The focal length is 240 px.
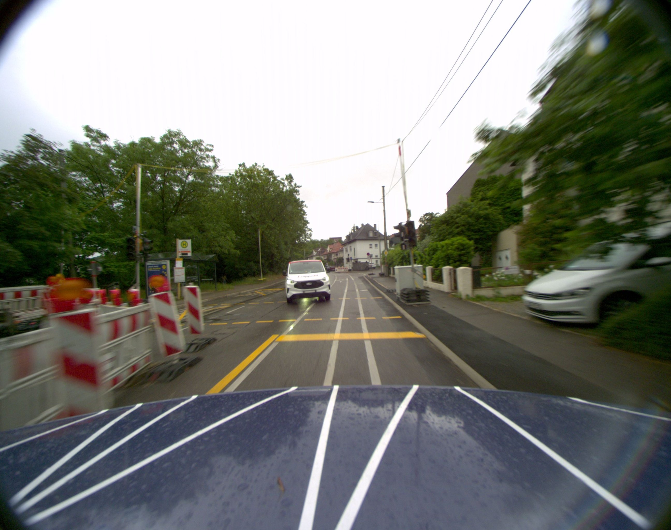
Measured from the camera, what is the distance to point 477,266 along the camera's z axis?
76.4ft

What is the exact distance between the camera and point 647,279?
13.3ft

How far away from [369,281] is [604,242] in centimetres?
1809

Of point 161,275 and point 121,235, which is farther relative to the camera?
point 121,235

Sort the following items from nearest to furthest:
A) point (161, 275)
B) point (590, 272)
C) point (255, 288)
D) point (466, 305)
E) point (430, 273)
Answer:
point (590, 272), point (466, 305), point (430, 273), point (161, 275), point (255, 288)

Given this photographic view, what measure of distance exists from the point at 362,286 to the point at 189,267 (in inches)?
717

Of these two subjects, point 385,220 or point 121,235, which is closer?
point 121,235

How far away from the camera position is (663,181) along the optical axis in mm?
2141

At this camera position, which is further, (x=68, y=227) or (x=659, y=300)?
(x=68, y=227)

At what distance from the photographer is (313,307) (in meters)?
9.69

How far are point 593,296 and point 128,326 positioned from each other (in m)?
7.69

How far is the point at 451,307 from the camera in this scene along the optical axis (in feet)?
27.0

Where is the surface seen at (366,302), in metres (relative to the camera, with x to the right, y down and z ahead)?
(1.33, 1.56, 10.64)

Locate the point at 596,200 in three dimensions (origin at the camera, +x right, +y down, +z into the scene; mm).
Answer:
(3090, -803, 2808)

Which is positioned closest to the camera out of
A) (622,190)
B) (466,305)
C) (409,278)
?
(622,190)

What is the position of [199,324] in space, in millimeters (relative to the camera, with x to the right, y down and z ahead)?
(-2761, 1144, 4743)

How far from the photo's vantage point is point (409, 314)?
758cm

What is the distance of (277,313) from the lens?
9007mm

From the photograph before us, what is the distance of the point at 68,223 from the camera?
31.4ft

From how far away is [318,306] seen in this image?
9.75 m

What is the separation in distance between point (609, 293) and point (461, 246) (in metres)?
5.99

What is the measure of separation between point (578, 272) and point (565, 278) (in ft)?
6.87

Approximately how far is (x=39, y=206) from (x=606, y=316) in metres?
17.0
